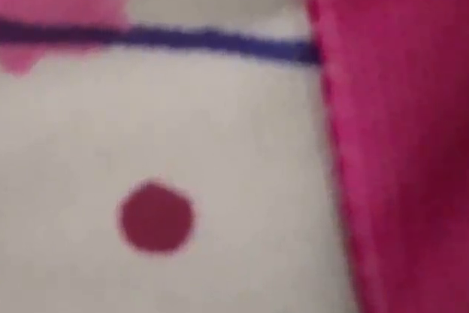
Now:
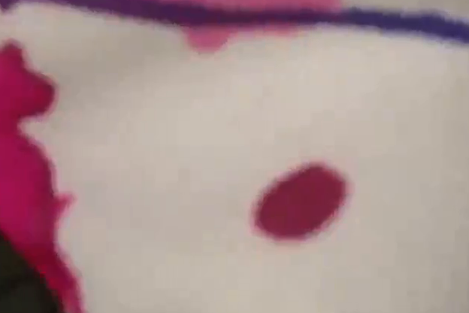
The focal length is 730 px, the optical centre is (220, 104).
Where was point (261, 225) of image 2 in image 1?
moved
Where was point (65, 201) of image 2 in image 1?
moved
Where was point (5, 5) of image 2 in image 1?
moved
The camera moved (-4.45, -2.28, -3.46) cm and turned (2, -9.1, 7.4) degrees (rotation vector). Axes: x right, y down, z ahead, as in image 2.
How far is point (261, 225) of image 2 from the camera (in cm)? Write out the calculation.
Match in image 1: it moved, so can't triangulate
Depth ≈ 5.4 cm
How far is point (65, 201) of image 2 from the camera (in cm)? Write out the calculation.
Match in image 1: it moved, so can't triangulate
Depth ≈ 6.1 cm
